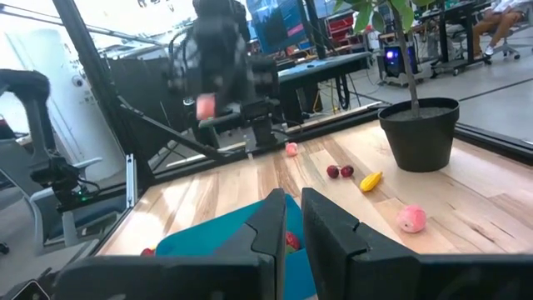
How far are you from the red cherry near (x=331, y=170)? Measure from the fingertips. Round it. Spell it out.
forty-two centimetres

